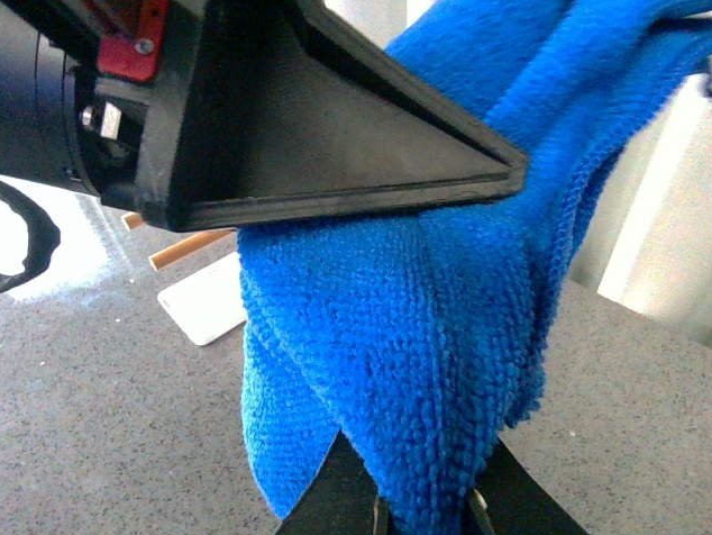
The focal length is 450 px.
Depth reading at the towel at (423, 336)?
7.0 cm

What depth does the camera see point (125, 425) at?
42.0 cm

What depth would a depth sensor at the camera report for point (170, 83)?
7.7 cm

